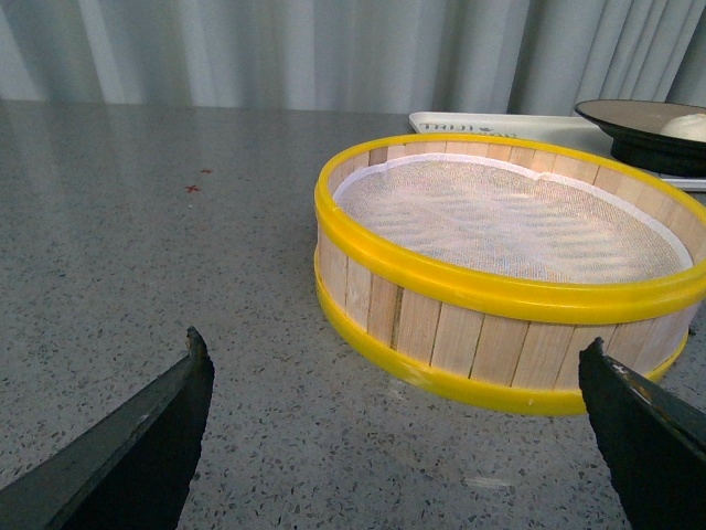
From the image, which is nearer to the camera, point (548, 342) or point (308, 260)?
point (548, 342)

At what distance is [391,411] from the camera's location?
0.641 ft

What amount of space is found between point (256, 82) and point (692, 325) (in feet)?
2.153

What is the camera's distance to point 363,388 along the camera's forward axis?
20.6cm

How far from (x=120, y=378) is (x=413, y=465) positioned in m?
0.139

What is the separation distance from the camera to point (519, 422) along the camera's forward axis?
193 millimetres

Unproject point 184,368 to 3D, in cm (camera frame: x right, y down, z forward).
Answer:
(-3.3, 1.9, 8.7)

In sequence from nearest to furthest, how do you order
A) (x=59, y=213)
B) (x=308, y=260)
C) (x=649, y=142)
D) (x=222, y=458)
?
(x=222, y=458) → (x=308, y=260) → (x=59, y=213) → (x=649, y=142)

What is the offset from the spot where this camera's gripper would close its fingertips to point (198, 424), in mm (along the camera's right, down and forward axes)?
(-41, 10, -11)

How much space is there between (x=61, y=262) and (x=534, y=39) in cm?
70.2

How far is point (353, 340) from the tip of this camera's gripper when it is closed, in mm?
123

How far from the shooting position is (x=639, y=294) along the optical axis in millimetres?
170

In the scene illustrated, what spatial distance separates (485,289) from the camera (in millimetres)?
170

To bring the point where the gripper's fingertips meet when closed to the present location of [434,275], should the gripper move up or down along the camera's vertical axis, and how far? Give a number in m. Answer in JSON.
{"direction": "up", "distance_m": 0.020}

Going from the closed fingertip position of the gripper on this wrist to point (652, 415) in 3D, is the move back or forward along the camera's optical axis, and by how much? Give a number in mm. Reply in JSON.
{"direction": "back", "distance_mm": 24}

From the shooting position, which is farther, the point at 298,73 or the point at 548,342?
the point at 298,73

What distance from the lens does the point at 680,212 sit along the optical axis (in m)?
0.255

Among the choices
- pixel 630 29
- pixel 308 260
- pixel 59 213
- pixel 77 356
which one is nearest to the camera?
pixel 77 356

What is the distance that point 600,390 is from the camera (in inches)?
3.62

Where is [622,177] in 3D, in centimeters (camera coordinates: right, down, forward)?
(18.4, -6.4, 29.6)

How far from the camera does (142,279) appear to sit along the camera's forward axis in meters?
0.274

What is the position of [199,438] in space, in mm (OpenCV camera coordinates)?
(-32, 35, 92)

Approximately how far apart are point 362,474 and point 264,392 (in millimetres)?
60

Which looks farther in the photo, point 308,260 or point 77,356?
point 308,260

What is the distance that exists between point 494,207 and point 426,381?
17.0 cm

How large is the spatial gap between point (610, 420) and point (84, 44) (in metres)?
0.812

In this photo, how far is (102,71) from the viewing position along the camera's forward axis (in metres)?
0.656
